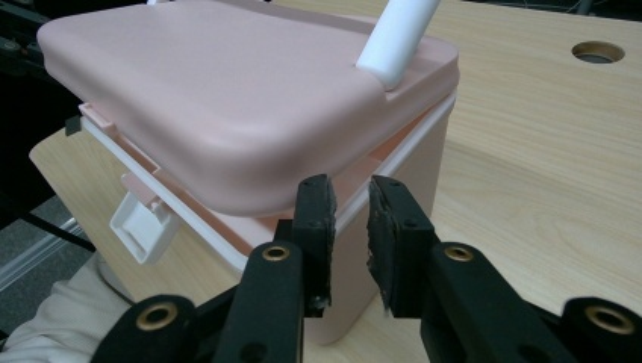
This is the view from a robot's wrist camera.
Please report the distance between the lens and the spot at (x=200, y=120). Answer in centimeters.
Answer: 11.1
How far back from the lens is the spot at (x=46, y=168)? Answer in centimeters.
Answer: 42.1
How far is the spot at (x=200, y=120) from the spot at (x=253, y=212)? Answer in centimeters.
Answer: 3.6
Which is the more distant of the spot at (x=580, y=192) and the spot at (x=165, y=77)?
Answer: spot at (x=580, y=192)
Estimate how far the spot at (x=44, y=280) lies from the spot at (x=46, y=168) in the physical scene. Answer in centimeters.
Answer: 88.5
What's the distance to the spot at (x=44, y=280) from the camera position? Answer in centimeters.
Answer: 104.6
